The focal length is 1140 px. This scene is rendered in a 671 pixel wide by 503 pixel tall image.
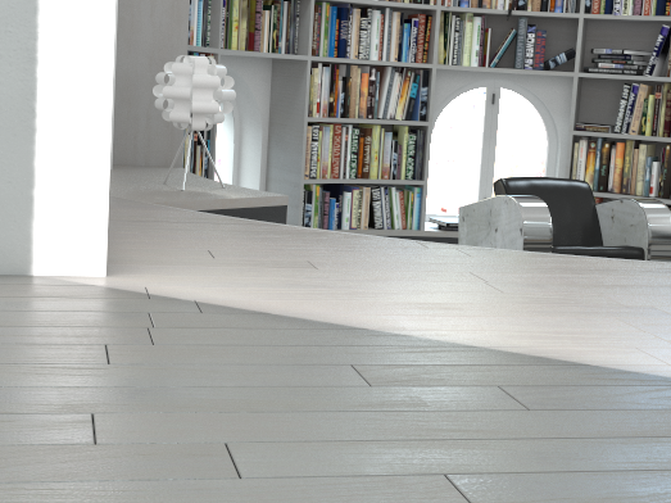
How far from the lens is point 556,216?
583 cm

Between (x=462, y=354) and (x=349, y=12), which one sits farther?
(x=349, y=12)

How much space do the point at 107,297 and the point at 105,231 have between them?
25 cm

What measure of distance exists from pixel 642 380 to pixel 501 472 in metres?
0.60

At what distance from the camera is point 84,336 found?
2005 millimetres

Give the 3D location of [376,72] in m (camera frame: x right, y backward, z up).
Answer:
(0.27, -7.40, 1.17)

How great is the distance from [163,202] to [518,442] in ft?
8.65

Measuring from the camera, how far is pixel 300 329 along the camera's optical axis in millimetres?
2180

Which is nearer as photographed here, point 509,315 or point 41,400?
point 41,400

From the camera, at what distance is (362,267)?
2.92 m

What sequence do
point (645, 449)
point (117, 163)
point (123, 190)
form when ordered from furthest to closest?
point (117, 163), point (123, 190), point (645, 449)

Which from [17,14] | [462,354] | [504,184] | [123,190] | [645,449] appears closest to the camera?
[645,449]

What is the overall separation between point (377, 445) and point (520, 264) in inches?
66.1

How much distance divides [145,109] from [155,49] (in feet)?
0.94

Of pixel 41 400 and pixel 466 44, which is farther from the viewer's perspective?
pixel 466 44

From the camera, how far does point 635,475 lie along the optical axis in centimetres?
147

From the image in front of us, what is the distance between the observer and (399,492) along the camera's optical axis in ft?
4.45

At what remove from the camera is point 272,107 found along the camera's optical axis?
731 centimetres

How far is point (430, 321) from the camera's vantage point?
2320 millimetres

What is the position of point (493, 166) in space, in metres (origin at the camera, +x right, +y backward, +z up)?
(1.12, -8.08, 0.61)

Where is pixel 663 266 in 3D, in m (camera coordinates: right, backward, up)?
(0.93, -3.26, -0.04)

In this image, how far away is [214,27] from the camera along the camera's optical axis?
6.27 metres

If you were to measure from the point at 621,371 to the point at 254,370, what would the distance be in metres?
0.65
